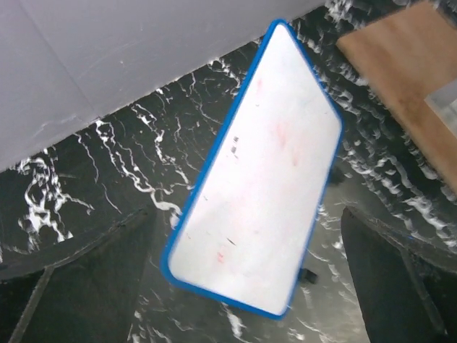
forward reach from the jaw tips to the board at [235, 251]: 0.058 meters.
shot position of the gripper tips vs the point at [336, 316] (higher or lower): Higher.
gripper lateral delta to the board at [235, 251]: Left by 0.014 meters.
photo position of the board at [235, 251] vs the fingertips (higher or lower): Lower.
